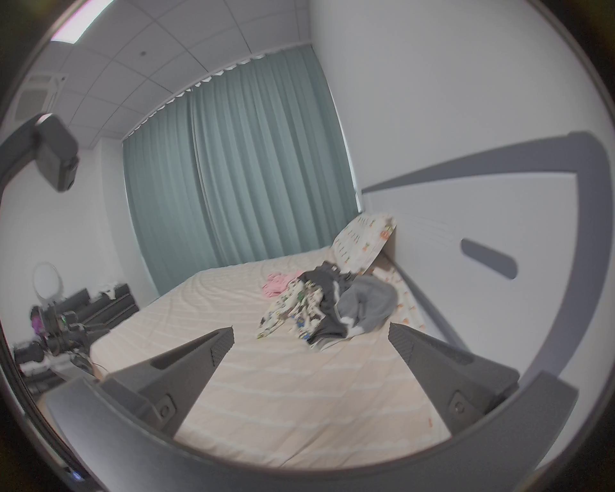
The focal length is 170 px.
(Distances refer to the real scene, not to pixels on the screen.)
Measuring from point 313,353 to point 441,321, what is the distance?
366mm

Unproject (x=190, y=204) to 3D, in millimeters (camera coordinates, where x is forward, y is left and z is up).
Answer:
(1765, 1451, 514)

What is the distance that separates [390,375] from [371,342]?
100 millimetres

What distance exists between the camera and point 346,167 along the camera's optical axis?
61.20 inches

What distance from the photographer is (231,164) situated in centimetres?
158.3

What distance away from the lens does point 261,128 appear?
143.3cm

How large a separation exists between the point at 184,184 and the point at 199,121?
766 mm

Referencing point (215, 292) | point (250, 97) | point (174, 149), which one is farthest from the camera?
point (174, 149)

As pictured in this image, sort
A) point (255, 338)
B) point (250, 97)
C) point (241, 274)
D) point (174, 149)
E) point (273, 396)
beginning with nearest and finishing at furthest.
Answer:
1. point (273, 396)
2. point (255, 338)
3. point (241, 274)
4. point (250, 97)
5. point (174, 149)

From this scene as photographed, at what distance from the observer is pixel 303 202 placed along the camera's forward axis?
1722 mm

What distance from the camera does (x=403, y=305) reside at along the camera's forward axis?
44.1 cm

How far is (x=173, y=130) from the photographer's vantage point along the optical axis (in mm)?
1401

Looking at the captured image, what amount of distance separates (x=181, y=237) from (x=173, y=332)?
180.2 centimetres

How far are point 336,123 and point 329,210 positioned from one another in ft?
2.953

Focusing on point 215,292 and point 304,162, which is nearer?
point 215,292

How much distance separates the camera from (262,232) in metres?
1.855

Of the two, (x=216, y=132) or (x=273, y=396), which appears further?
(x=216, y=132)

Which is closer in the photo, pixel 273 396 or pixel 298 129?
pixel 273 396

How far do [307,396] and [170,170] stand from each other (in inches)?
98.72

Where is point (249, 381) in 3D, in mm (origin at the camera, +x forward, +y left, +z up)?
(353, 153, -358)

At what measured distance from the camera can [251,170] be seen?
63.11 inches

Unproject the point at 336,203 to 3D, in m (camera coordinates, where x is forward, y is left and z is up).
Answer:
(1.669, -0.305, 0.437)

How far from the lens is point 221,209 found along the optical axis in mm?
1760
